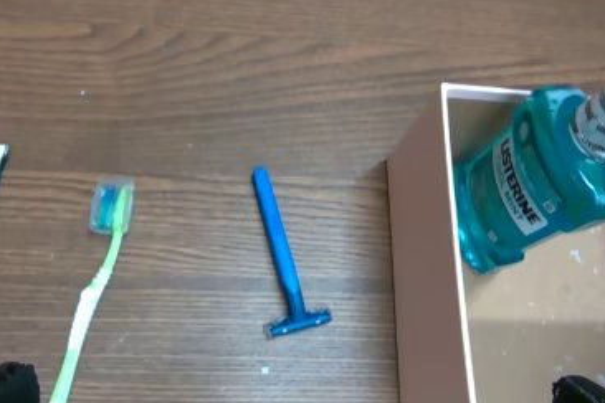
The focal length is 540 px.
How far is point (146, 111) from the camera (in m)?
0.382
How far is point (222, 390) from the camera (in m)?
0.325
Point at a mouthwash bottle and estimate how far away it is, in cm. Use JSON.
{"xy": [541, 187], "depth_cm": 26.5}
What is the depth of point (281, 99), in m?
0.401
